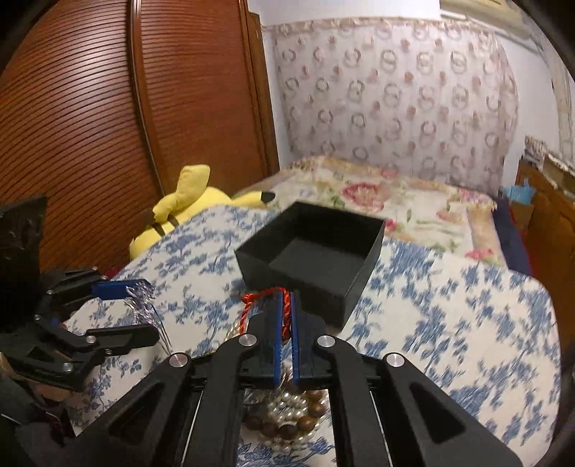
1. From where the camera is, is the comb at (144,305) the more distant one compared to the box at (313,259)? (Y/N)
N.
2. Depth estimate for pixel (462,182), please. Use mm. Just the number.
1476
3. what is distance between the box at (313,259) and the comb at (144,305)
Use mm. Just the number.
212
4. Which object lies further away from the lens, pixel (349,200) or pixel (310,168)?
pixel (310,168)
5. What's the range from the camera to pixel (378,80)? Use mm. Just the number.
1411
6. How big is the depth gap between pixel (446,116) and pixel (353,270)? Use mm. Just the number.
1002
7. Tell me the distance between the camera and pixel (408,338). Use mm. Just the number.
179
